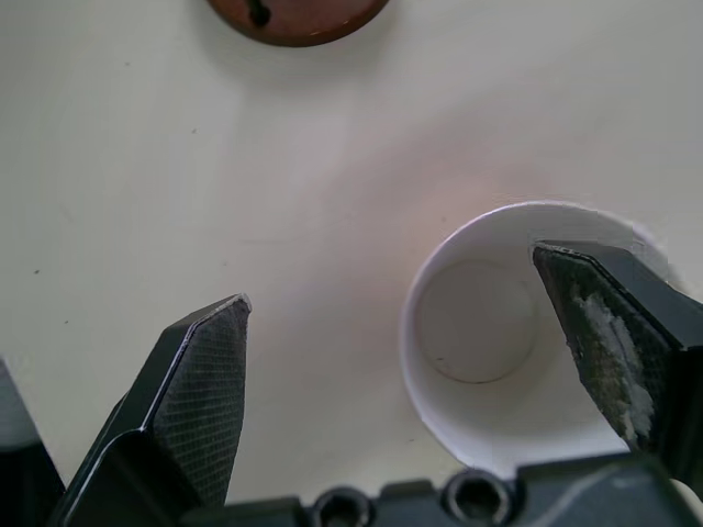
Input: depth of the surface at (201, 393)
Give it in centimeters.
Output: Maybe 7.4 cm.
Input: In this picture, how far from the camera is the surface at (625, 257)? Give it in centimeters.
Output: It's about 7.7 cm away.
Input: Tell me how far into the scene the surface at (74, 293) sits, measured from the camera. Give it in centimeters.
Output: Somewhere near 18.9 cm.
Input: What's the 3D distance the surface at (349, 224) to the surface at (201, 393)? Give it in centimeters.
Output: ~12.5 cm
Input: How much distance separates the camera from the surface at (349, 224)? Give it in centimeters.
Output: The surface at (349, 224) sits about 19.0 cm away.
